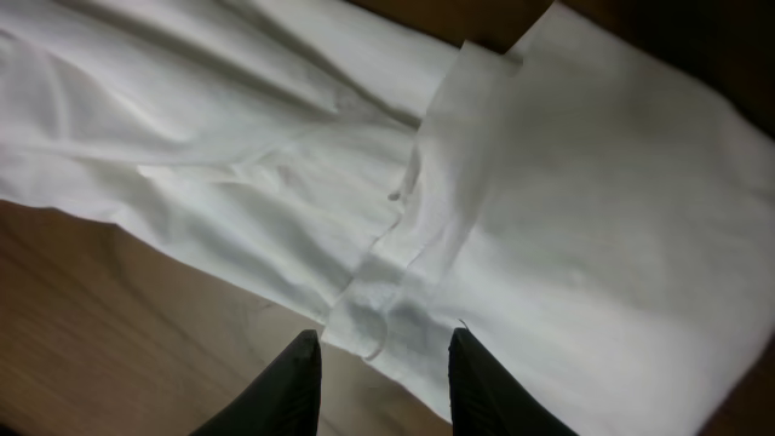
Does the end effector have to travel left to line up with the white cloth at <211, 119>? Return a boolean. True
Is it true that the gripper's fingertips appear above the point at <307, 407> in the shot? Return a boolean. True.
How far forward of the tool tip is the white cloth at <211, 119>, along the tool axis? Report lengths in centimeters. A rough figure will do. 12 centimeters.
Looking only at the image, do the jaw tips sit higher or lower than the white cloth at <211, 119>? Lower.
